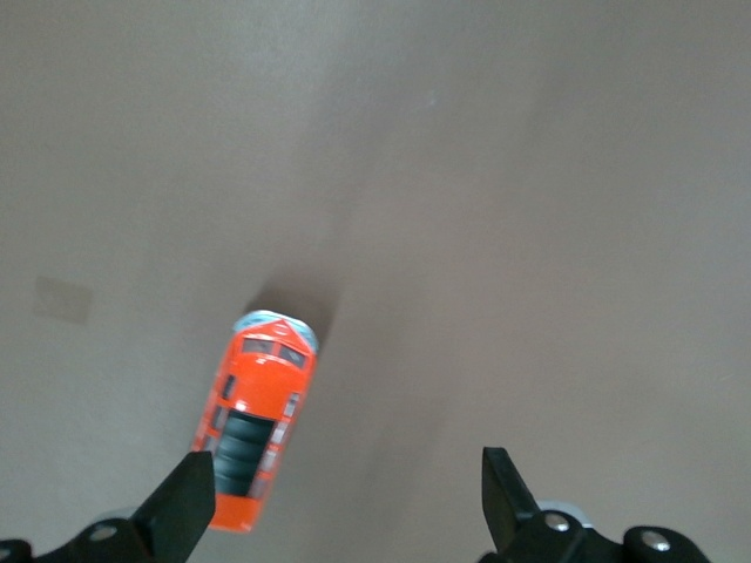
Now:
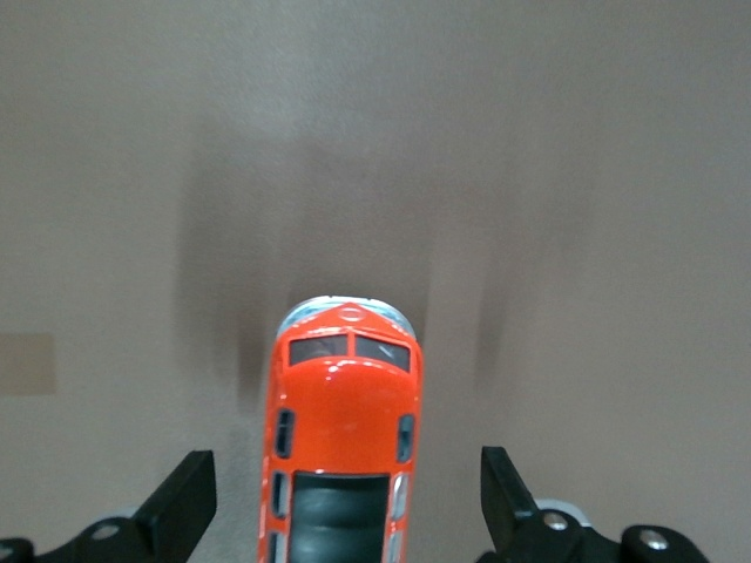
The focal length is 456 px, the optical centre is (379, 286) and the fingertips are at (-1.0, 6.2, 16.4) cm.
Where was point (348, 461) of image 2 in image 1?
[258, 409]
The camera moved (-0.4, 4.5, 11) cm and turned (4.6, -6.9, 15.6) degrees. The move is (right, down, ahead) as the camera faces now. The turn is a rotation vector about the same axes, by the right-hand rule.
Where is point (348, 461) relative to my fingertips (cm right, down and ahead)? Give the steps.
Match in image 1: (258, 409)
Lens distortion: small
Without the rotation = (258, 409) rotated by (-4.6, 6.9, -15.6) degrees = (355, 467)
Parallax in x = 355 - 348 = 7 px, too small to triangulate
Depth by eye: about 12.4 cm
Right of the camera = (x - centre x) * depth / focal length = (348 - 379) * 12.4 / 456 = -0.8 cm
Down from the camera = (y - centre y) * depth / focal length = (461 - 286) * 12.4 / 456 = 4.8 cm
Offset = (right, down, depth) - fingertips = (-0.8, 4.8, 12.4) - (-1.0, 6.2, 16.4) = (0.2, -1.4, -4.0) cm
Is that point where the fingertips would close? maybe
